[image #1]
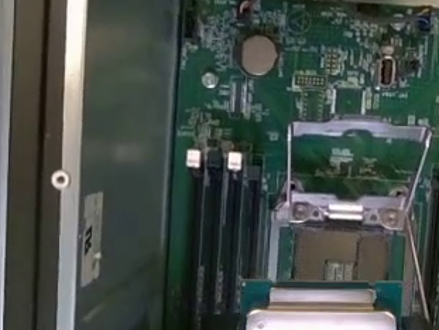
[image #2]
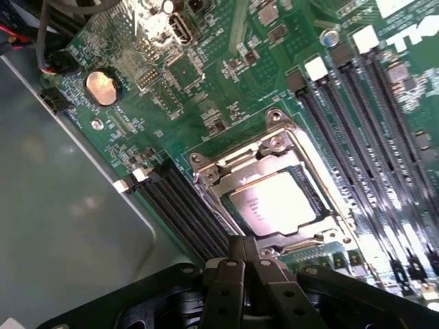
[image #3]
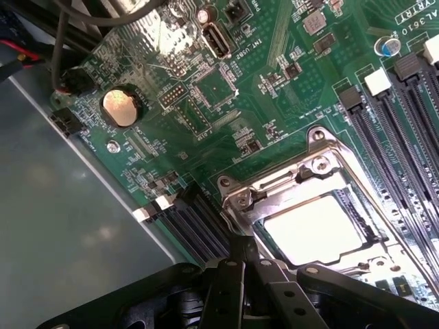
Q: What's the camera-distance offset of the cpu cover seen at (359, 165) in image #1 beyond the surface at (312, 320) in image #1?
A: 15 cm
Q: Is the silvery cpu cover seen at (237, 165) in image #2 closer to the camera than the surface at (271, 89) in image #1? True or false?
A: true
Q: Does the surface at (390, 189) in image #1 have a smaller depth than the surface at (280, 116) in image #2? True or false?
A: false
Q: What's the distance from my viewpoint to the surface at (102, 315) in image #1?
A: 21 cm
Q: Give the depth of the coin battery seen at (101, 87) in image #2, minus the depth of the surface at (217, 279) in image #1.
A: -14 cm
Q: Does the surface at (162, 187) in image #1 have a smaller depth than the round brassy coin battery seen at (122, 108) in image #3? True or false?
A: false
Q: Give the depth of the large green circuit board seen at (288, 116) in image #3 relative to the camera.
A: 13 cm
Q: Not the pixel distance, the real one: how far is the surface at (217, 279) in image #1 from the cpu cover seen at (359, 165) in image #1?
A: 9 cm
